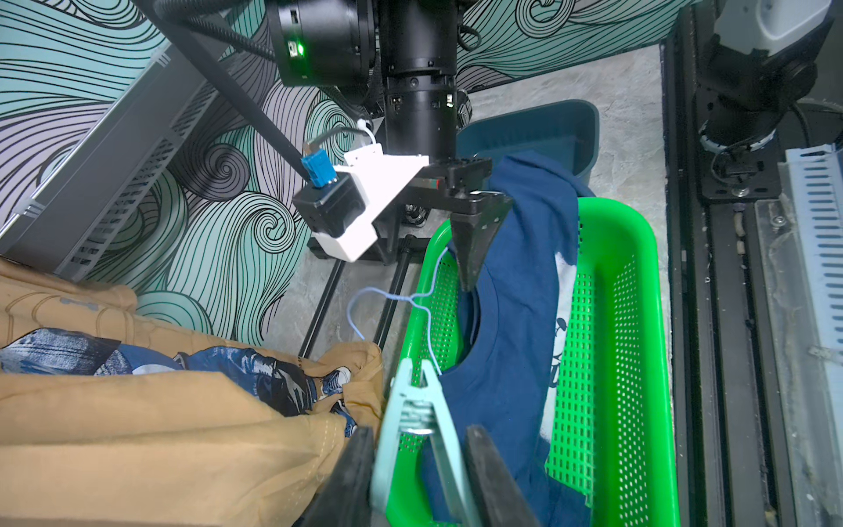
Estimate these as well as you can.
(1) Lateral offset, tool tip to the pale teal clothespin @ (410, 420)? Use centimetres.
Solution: left: 0.2
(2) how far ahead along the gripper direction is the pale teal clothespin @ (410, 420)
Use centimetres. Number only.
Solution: 1.2
